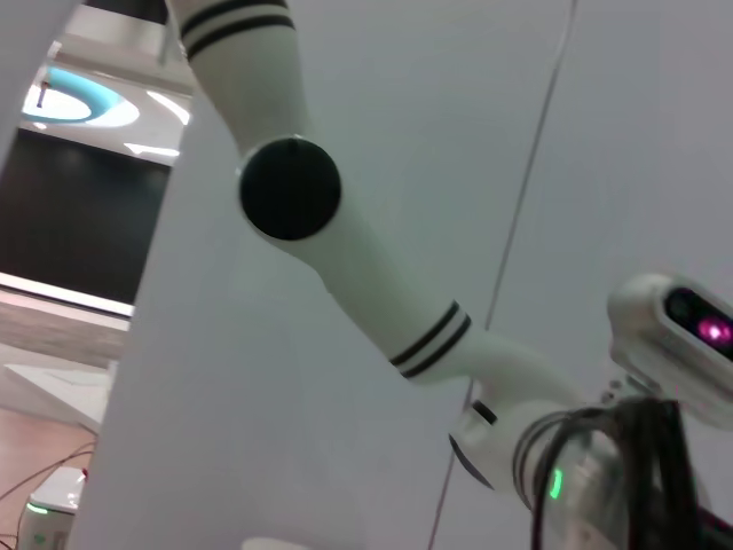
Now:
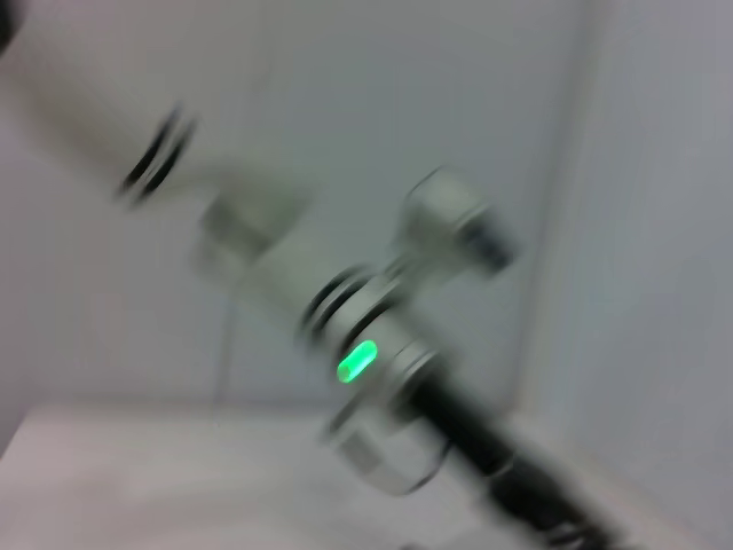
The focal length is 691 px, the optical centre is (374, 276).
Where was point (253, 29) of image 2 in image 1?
[525, 199]
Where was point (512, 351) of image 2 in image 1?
out of view
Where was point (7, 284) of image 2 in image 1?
[265, 401]
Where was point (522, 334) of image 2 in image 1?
out of view
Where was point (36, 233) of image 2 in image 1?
[299, 359]
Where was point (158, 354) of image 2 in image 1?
[380, 497]
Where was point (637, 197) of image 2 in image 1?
out of view
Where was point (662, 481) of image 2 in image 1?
out of view
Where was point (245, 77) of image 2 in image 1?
[510, 242]
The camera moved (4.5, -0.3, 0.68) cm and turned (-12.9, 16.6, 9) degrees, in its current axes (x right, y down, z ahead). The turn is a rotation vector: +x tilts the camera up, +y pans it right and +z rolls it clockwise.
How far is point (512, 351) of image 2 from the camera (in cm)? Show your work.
In image 1: out of view, so can't triangulate
Estimated depth ≈ 94.7 cm
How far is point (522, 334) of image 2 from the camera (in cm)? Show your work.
In image 1: out of view, so can't triangulate
Estimated depth ≈ 93.8 cm
